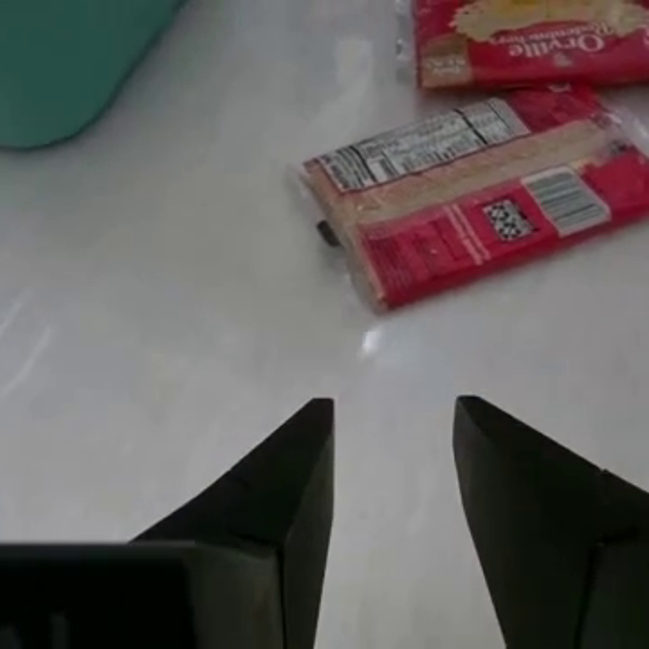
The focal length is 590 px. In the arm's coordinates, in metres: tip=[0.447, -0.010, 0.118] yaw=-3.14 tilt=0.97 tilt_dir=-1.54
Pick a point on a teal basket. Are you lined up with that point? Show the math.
Teal basket: at (0, 73)
Going straight down, the gripper lands at: (389, 577)
Offset right in the picture ≈ -0.182 m
Offset up in the picture ≈ 0.220 m
Picture right, in the arm's axes = (cos(yaw), sin(yaw)) = (cos(-3.14), sin(-3.14)) = (-1.000, -0.002)
Picture up, in the arm's axes = (-sin(yaw), cos(yaw)) = (0.002, -1.000)
Move = offset right × picture right + offset up × picture up = -0.182 × (-1.000, -0.002) + 0.220 × (0.002, -1.000) = (0.182, -0.220) m
Target = tip + move = (0.447, -0.010) + (0.182, -0.220) = (0.629, -0.230) m
Length of the move = √(0.182² + (-0.220)²) = 0.286 m
Lined up (within 0.02 m)? 0.286 ≥ 0.02, so no
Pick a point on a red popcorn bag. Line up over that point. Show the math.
Red popcorn bag: at (480, 188)
Going straight down, the gripper lands at: (389, 577)
Offset right in the picture ≈ 0.051 m
Offset up in the picture ≈ 0.172 m
Picture right, in the arm's axes = (cos(yaw), sin(yaw)) = (cos(-3.14), sin(-3.14)) = (-1.000, -0.002)
Picture up, in the arm's axes = (-sin(yaw), cos(yaw)) = (0.002, -1.000)
Move = offset right × picture right + offset up × picture up = 0.051 × (-1.000, -0.002) + 0.172 × (0.002, -1.000) = (-0.051, -0.172) m
Target = tip + move = (0.447, -0.010) + (-0.051, -0.172) = (0.396, -0.182) m
Length of the move = √((-0.051)² + (-0.172)²) = 0.179 m
Lined up before moving (within 0.02 m)? 0.179 ≥ 0.02, so no
